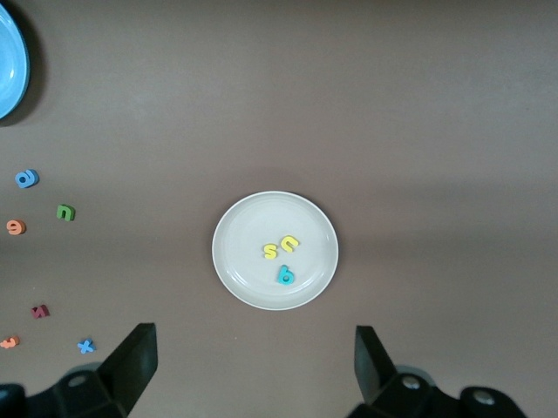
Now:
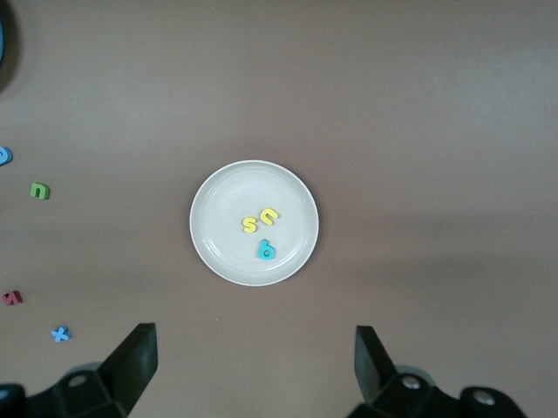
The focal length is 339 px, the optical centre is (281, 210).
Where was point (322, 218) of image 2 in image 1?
[341, 245]
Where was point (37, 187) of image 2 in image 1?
[63, 209]
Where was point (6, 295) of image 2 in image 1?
[34, 309]
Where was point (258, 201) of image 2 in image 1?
[279, 229]
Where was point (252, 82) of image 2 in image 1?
[276, 112]
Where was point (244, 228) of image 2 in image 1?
[265, 254]
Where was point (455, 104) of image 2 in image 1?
[480, 139]
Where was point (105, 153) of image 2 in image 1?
[128, 178]
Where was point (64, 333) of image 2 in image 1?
[90, 345]
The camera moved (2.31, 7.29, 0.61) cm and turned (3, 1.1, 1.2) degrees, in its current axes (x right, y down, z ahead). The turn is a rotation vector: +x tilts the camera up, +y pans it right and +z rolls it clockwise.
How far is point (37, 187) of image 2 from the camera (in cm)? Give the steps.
In image 1: (63, 209)
Lens distortion: small
Corrected for the turn = (63, 209) rotated by (-3, -1.1, -1.2) degrees = (54, 232)
Parallax in y = 232 - 187 = 45 px
Pixels from centre = 232 - 210 = 22 px
Depth = (focal length * move down - pixels from centre * move ahead) / parallax = (339 * 7.29 - 22 * 0.61) / 45 = (2471.31 - 13.42) / 45 = 2457.89 / 45 = 54.6 cm
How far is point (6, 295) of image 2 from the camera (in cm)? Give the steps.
In image 1: (34, 309)
Lens distortion: small
Corrected for the turn = (34, 309) rotated by (-3, -1.1, -1.2) degrees = (22, 336)
Parallax in y = 336 - 295 = 41 px
Pixels from centre = 336 - 210 = 126 px
Depth = (focal length * move down - pixels from centre * move ahead) / parallax = (339 * 7.29 - 126 * 0.61) / 41 = (2471.31 - 76.86) / 41 = 2394.45 / 41 = 58.4 cm
